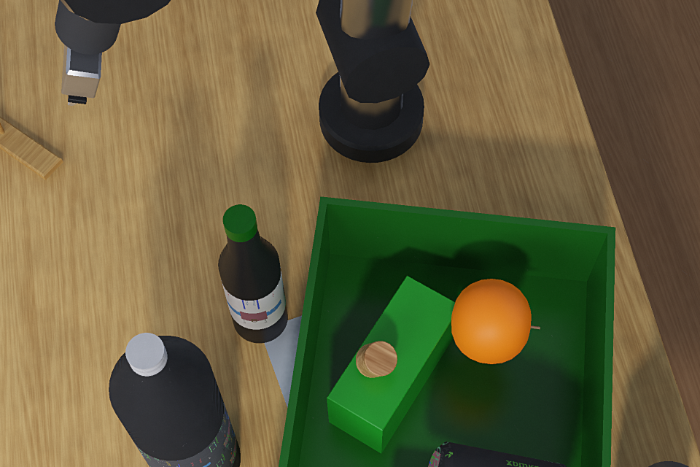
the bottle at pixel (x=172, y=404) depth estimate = 90.5 centimetres.
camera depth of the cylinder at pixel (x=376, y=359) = 107.0 centimetres.
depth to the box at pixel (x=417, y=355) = 110.7 centimetres.
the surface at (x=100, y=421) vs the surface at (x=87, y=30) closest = The surface at (x=87, y=30).
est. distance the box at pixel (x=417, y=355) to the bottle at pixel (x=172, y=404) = 29.2 centimetres.
